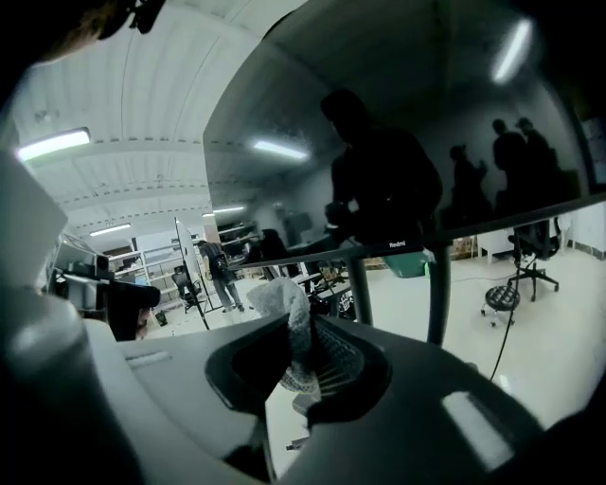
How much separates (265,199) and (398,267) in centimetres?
249.9

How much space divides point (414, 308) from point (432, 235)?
5.841 ft

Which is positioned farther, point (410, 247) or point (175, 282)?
point (175, 282)

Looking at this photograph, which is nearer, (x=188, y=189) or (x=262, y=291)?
(x=262, y=291)

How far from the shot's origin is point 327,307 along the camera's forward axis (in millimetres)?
982

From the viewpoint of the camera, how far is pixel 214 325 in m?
1.961

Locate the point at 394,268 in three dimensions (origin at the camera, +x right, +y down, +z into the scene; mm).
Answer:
(1525, 428, 2184)

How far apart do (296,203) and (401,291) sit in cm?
219.2

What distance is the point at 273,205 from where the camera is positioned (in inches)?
12.14

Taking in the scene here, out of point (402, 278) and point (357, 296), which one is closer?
point (357, 296)

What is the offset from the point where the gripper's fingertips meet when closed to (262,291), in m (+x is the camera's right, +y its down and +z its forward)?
(-0.028, -0.013, 0.008)

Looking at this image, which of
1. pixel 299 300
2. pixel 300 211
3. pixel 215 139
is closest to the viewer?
pixel 299 300

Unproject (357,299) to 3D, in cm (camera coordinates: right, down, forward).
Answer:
(14.8, 15.8, 37.2)

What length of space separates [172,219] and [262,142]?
200.67 inches

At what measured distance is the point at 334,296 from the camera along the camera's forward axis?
0.775 metres

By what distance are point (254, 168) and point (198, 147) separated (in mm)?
2501

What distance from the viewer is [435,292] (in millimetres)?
251

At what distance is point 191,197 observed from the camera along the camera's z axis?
3.146 meters

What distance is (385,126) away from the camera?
14.2 centimetres

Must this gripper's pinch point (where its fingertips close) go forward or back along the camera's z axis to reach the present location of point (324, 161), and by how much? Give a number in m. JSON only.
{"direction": "forward", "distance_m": 0.104}

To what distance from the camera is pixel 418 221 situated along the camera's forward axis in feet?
0.487

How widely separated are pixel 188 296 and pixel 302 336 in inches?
156.17

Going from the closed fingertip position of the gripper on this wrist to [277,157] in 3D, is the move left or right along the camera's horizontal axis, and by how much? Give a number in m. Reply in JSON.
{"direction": "left", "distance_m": 0.049}

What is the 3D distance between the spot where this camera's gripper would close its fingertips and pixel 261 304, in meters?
0.031

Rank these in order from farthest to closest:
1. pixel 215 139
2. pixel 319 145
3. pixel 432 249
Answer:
1. pixel 215 139
2. pixel 319 145
3. pixel 432 249

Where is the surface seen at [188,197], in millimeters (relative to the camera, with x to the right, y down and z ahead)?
(-3063, -1216, 3082)

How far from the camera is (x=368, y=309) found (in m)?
0.367
